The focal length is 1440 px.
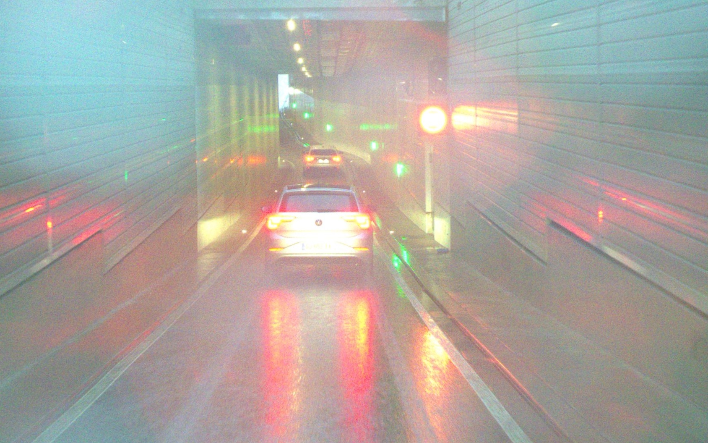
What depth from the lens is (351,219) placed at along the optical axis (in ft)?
70.1

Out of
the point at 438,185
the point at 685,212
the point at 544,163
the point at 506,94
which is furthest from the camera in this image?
the point at 438,185

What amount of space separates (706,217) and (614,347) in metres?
3.58

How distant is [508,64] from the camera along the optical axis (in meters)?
19.6

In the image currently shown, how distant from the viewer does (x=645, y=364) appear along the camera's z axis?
38.1 feet

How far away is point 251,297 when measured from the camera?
21.1 metres

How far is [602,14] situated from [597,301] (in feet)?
8.67

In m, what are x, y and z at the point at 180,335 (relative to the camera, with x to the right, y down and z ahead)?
(-1.82, 1.19, 15.09)

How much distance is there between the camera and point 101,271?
1493cm

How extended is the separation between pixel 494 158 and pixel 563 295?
646 cm

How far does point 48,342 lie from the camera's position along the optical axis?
11825 millimetres

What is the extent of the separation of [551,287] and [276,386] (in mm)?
5936

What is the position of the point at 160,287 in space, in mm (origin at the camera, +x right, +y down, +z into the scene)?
(-2681, 903, 19942)

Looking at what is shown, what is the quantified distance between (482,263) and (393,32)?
11469 millimetres

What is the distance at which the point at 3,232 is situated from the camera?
1058 cm

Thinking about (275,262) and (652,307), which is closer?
(652,307)

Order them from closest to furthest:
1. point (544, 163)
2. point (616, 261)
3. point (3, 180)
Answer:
point (3, 180), point (616, 261), point (544, 163)

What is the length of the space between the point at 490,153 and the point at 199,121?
5876 millimetres

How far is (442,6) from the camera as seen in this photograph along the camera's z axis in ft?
89.8

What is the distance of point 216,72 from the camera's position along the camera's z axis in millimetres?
29379

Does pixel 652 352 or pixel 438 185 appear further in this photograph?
pixel 438 185

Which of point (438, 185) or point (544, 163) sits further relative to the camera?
point (438, 185)

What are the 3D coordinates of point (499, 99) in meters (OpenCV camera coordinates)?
(2.11, -1.75, 20.81)
